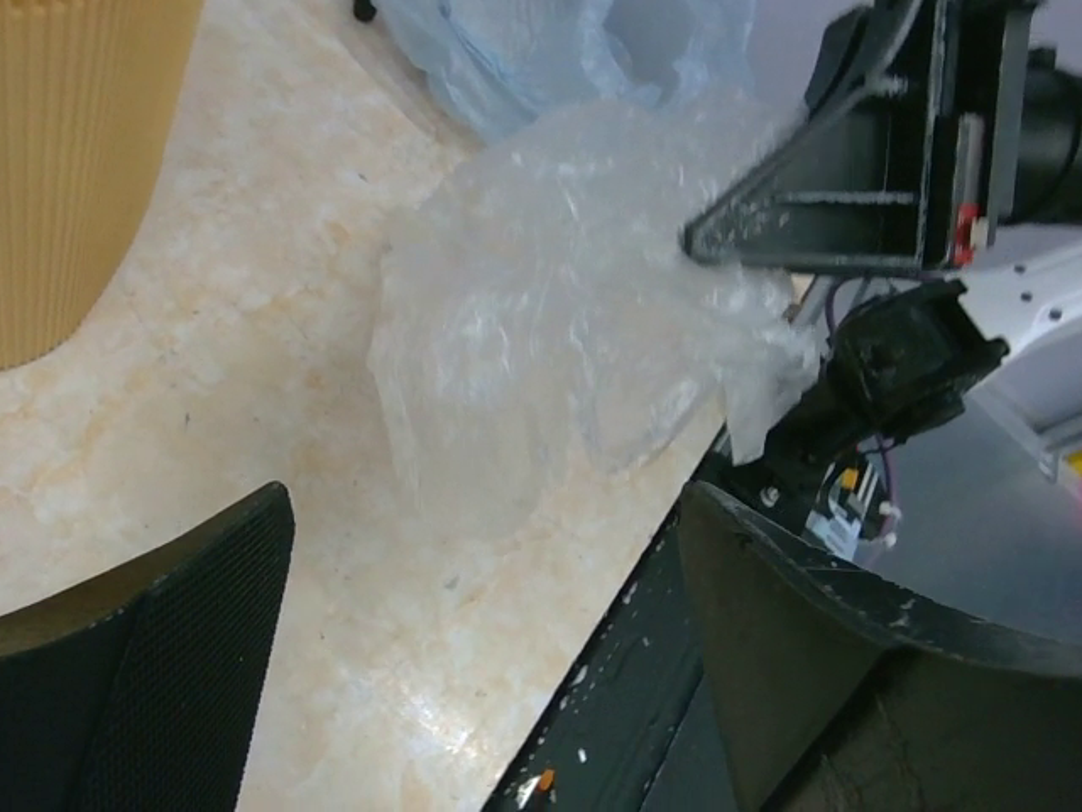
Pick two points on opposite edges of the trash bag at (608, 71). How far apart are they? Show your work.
True size ≈ 26.2 cm
Endpoints: (423, 71), (749, 71)
Apparent size = 749 − 423 = 326 px
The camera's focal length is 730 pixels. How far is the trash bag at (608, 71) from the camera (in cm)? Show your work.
Distance = focal length × true size ÷ apparent size = 730 × 26.2 ÷ 326 = 58.7 cm
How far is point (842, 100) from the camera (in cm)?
25.3
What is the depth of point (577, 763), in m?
0.365
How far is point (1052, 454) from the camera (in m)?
0.742
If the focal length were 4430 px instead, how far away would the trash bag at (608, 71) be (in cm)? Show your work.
Distance = focal length × true size ÷ apparent size = 4430 × 26.2 ÷ 326 = 356.0 cm
